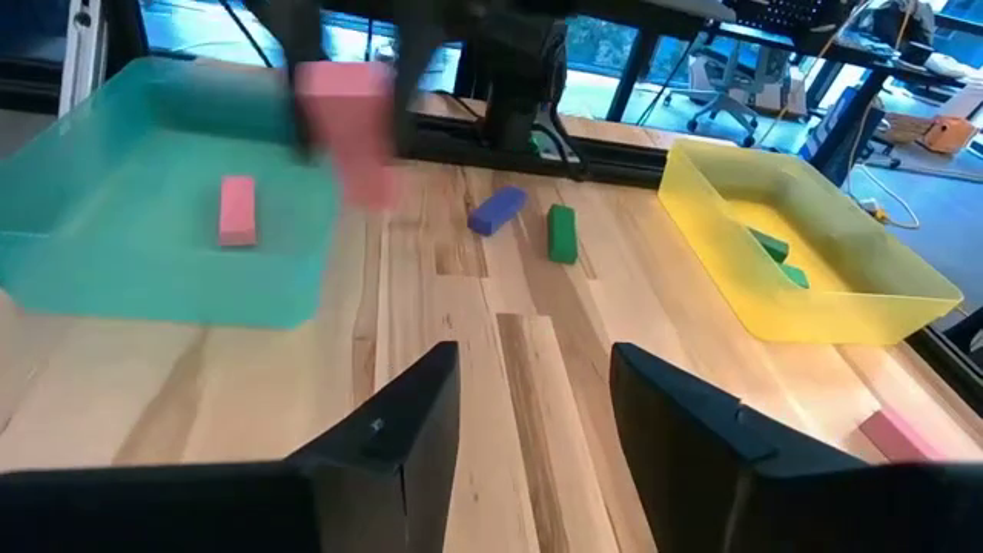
Query: A stop to keep the pink block at column 343, row 89 from being dragged toward the gripper should go on which side of the pink block at column 343, row 89, left or right, in the camera's view?
Result: right
Query: Counting sideways only, which of the purple-blue block at column 499, row 208 or the pink block at column 343, row 89 sits farther from the left side of the frame?
Result: the purple-blue block
Query: From the camera's view, which side of the gripper, left or right, is the same side the green block at column 561, row 217 is on?
Result: right
